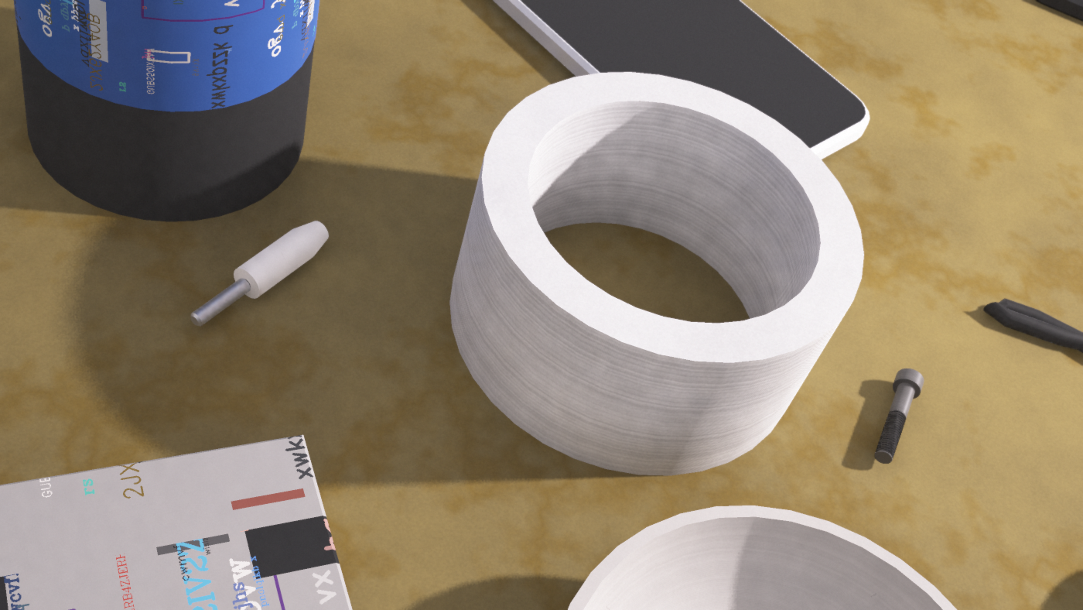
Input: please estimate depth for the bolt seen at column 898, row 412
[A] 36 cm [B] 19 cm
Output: [A]
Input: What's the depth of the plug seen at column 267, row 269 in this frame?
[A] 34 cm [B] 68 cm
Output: [A]
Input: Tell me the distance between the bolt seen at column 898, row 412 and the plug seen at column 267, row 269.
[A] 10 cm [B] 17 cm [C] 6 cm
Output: [B]
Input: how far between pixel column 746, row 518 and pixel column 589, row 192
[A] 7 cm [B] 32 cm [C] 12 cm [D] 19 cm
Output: [C]
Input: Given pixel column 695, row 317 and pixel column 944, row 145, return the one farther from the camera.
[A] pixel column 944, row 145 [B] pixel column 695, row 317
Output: [A]
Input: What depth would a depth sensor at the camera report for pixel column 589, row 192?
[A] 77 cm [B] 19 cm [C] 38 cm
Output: [C]
